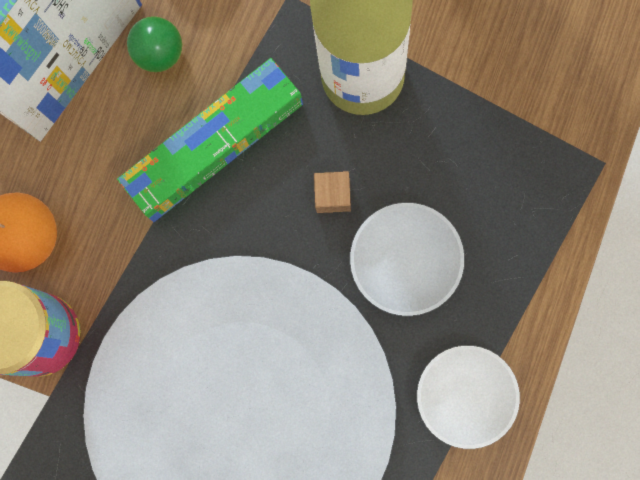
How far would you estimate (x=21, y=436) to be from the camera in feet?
5.667

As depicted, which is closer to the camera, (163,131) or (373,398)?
(373,398)

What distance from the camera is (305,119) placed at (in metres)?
0.958

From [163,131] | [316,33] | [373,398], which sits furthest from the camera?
[163,131]

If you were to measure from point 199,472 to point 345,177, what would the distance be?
285 mm

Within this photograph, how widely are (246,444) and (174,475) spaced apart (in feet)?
0.222

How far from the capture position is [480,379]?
2.994 ft

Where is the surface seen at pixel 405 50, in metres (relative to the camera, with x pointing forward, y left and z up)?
(0.848, -0.069, 0.152)

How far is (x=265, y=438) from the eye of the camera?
2.998 feet

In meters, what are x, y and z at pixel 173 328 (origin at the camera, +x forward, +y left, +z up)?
(0.927, 0.129, -0.078)

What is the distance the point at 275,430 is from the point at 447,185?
0.264 m

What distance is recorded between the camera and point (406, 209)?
0.917 metres

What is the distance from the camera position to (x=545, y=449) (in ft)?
5.530

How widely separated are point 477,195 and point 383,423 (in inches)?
8.59

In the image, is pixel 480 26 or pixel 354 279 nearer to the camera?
pixel 354 279

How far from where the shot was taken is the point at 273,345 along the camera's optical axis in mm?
925

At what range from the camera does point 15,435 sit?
1.728m
